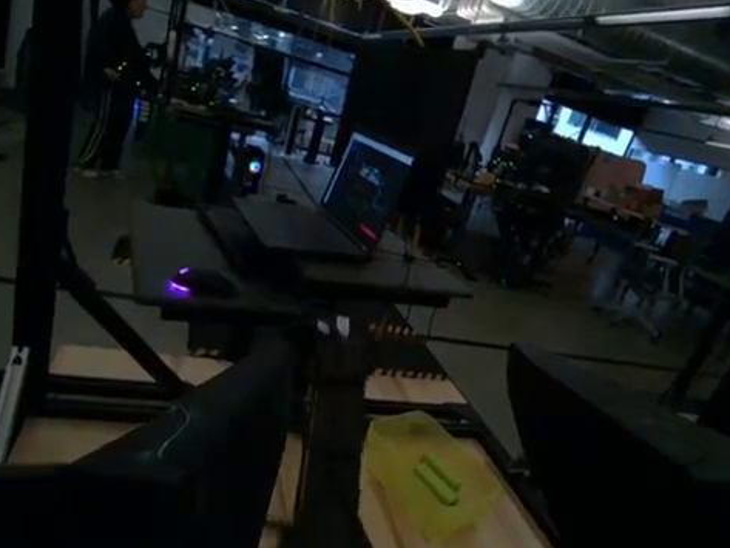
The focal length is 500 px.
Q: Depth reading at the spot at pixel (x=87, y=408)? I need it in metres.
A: About 0.69 metres
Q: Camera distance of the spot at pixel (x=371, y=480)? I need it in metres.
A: About 0.74 metres
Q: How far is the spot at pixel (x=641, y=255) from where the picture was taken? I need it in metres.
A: About 4.89 metres
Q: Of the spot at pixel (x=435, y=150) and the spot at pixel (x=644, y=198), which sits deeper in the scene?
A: The spot at pixel (x=644, y=198)
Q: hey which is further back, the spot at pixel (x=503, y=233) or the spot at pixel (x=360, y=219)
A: The spot at pixel (x=503, y=233)
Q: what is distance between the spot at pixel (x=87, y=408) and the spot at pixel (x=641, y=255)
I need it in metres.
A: About 5.21 metres
